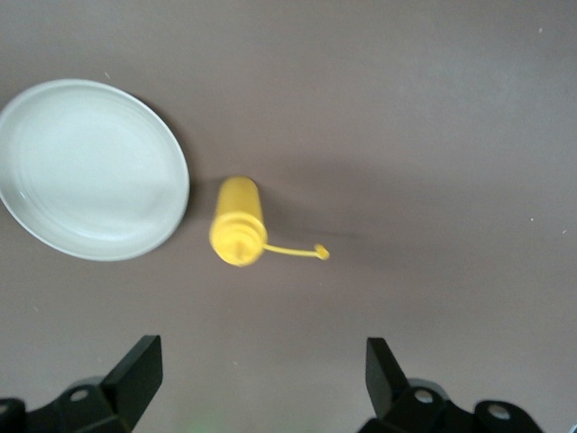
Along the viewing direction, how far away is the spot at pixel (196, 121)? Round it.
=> Somewhere near 0.39 meters.
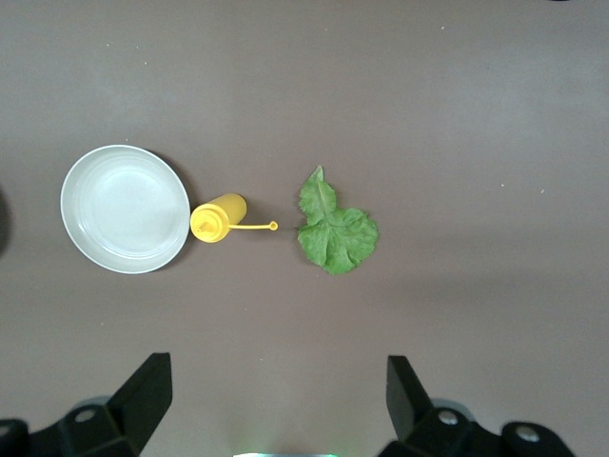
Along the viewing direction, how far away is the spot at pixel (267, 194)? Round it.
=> Somewhere near 0.58 meters.
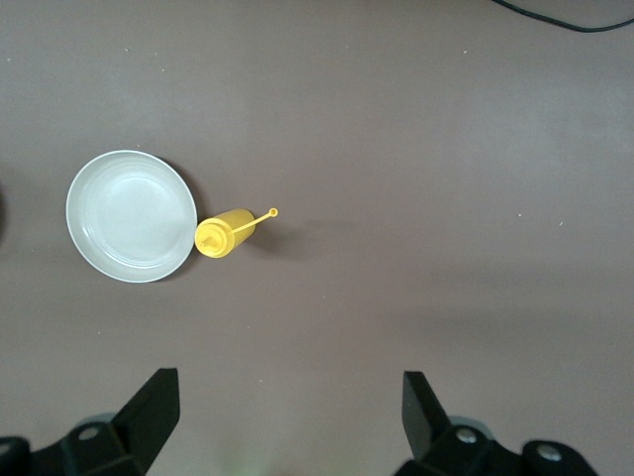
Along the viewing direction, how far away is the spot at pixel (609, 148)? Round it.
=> Somewhere near 0.55 meters.
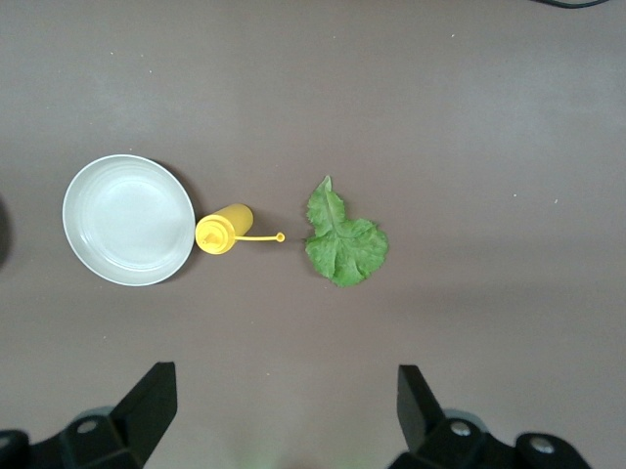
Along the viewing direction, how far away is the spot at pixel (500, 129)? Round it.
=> Somewhere near 0.55 meters.
